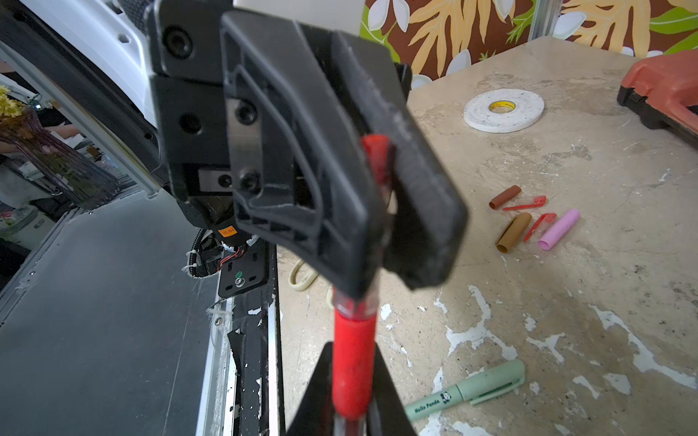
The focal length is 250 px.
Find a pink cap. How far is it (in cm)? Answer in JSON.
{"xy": [559, 229], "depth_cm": 26.6}
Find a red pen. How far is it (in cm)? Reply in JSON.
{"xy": [353, 340], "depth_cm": 5.6}
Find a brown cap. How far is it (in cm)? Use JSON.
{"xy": [504, 197], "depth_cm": 31.8}
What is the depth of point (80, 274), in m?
0.471
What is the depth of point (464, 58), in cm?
62.5
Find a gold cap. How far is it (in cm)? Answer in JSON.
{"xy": [513, 231], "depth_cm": 28.3}
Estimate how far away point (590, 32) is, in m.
0.531
